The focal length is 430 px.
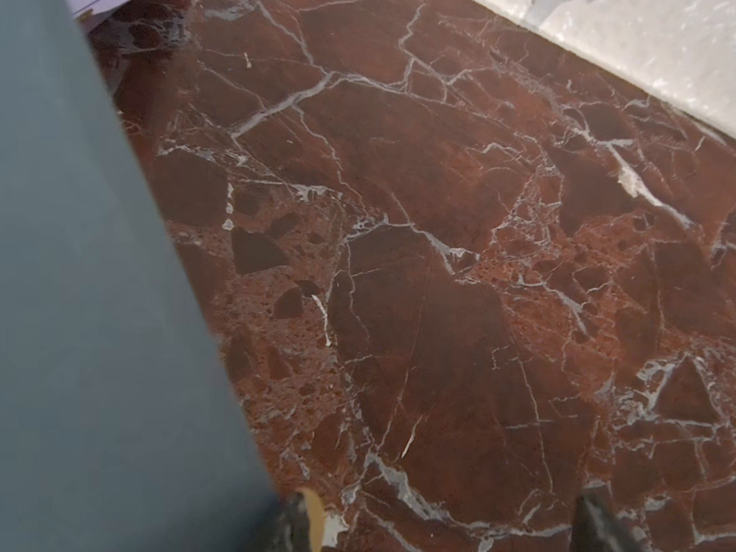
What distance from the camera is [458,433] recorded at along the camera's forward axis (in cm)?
22.1

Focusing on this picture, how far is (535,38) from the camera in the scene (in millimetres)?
343

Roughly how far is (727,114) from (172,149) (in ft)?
1.520

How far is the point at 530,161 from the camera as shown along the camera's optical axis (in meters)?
0.294

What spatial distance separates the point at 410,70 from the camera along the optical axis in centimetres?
31.0

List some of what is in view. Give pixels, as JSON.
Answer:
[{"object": "grey sheet", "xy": [1, 272]}]

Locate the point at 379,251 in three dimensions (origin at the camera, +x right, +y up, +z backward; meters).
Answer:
(0.009, 0.014, -0.254)

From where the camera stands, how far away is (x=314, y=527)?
201mm

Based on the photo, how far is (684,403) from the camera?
0.786 feet

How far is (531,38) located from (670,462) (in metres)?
0.311

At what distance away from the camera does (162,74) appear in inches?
11.06

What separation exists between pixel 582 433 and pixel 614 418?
0.024m

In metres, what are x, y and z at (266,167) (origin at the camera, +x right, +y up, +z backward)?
(-0.056, 0.059, -0.265)

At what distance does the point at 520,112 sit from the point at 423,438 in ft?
0.749

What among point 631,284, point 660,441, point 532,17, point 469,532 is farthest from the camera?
point 532,17

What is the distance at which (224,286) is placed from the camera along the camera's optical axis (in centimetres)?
23.6

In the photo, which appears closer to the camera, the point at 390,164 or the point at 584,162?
the point at 390,164

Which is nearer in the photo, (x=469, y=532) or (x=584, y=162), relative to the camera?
(x=469, y=532)
